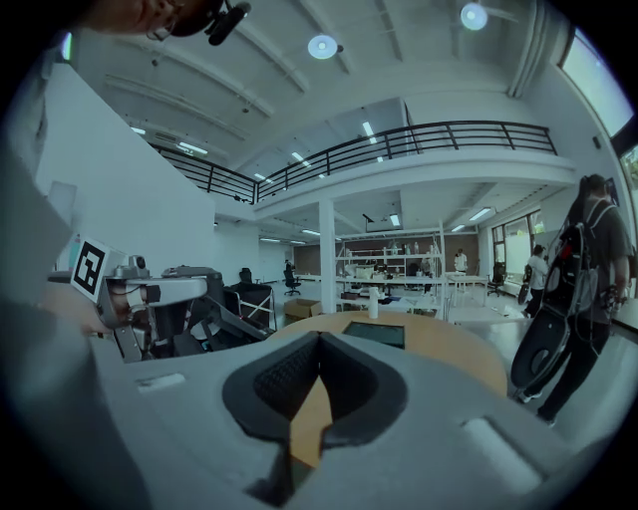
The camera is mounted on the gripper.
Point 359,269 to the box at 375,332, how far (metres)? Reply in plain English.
The 3D distance between point 359,269 and the box at 375,332 comes to 2.30 m.

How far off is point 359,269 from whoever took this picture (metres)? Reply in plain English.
In camera coordinates, point 359,269 has a depth of 2.79 m.

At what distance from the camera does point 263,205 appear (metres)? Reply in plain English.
The range from the camera to point 263,205 is 3.72 m.

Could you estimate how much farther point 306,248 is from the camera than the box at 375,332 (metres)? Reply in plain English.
Measured from the camera, point 306,248 sits behind the box at 375,332 by 5.50 m.

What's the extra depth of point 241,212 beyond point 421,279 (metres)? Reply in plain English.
Point 241,212 is farther from the camera than point 421,279 by 1.42 m.

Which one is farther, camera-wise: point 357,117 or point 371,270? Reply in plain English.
As for point 357,117 and point 371,270, the farther away is point 357,117.

